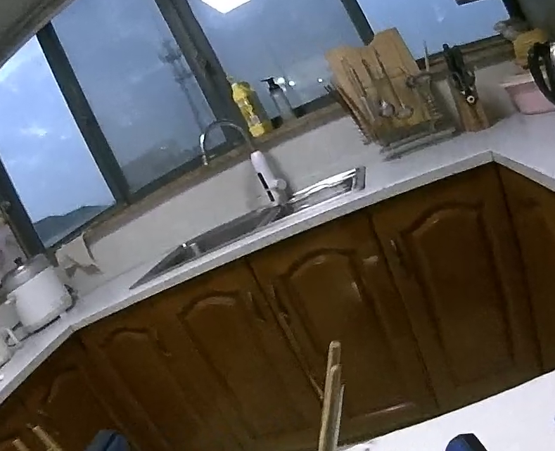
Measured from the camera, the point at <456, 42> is 155 centimetres away.
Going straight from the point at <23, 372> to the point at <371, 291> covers 106 centimetres.
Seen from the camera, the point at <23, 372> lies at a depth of 110 centimetres.
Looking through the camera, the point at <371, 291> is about 114 centimetres away.
